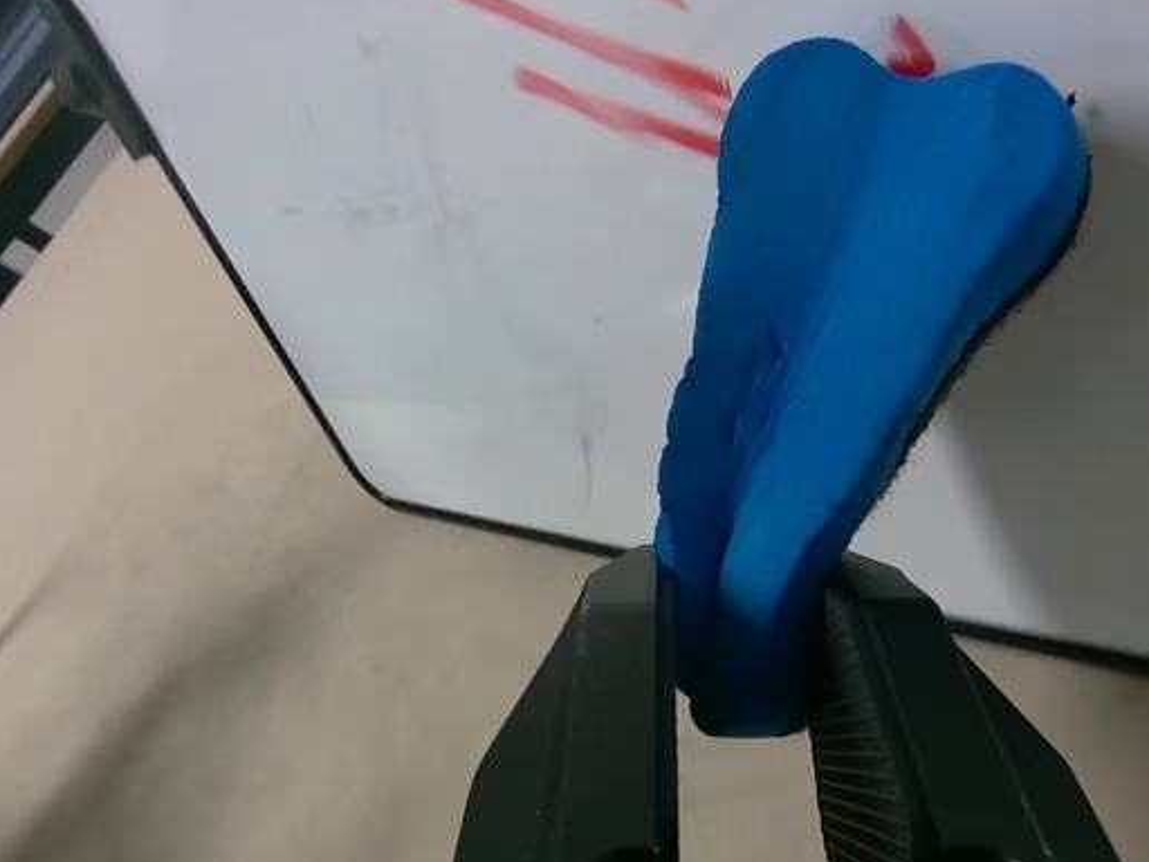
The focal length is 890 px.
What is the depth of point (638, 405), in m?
0.161
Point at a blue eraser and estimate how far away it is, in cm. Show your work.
Location: (896, 209)
Edge pixels: (796, 728), (920, 82)
Size in pixels = sqrt((920 - 796)**2 + (728 - 82)**2) = 658 px
True size ~ 6.2 cm
Depth = focal length * true size / size in pixels = 890 * 6.2 / 658 = 8.4 cm
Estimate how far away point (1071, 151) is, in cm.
7.4
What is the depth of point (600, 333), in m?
0.155
